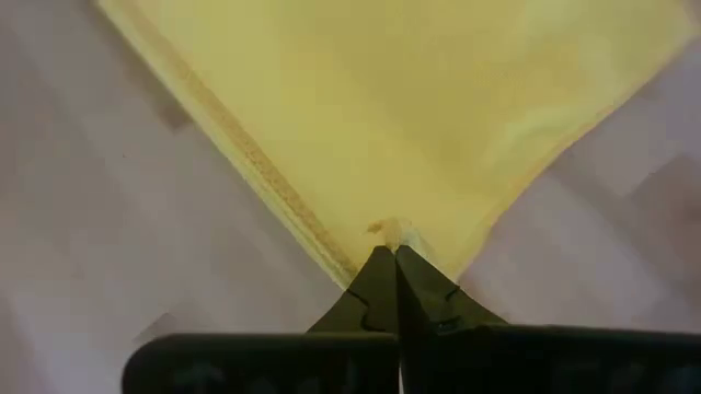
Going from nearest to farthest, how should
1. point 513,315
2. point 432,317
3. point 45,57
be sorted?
1. point 432,317
2. point 513,315
3. point 45,57

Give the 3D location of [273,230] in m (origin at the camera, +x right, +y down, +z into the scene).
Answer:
(-0.045, 0.017, 0.199)

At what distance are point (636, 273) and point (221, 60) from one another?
0.260 meters

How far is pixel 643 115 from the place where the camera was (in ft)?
0.642

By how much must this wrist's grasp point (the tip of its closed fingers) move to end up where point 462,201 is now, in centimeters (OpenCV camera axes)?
(5.0, -1.7, 8.7)

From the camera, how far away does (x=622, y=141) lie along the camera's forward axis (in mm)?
195

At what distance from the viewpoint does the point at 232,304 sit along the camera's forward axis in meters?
0.197

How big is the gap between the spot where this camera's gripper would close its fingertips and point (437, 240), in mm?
92

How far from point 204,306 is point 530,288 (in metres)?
0.180

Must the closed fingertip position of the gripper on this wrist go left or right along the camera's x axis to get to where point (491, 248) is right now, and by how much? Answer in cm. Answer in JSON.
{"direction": "right", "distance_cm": 6.5}

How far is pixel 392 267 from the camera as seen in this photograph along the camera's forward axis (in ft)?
0.295

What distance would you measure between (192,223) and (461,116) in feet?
0.536

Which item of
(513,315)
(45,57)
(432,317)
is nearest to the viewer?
(432,317)

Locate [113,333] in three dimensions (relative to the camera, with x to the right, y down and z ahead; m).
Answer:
(-0.135, 0.075, 0.198)

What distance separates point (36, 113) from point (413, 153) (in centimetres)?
22.5

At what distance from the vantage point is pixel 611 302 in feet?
0.620

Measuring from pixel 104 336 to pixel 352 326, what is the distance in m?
0.204

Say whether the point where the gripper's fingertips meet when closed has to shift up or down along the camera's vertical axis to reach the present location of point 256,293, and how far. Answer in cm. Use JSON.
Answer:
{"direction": "down", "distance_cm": 3.4}

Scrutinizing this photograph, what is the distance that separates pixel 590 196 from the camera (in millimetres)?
194

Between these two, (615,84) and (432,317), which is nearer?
(432,317)

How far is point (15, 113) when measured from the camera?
0.693ft

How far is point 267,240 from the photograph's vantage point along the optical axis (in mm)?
199

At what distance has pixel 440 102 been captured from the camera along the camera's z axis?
199 mm

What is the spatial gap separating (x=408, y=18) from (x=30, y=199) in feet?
0.802

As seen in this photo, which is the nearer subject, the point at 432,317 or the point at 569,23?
the point at 432,317

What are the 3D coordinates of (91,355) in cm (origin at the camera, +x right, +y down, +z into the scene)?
(-14.7, 8.8, 19.8)
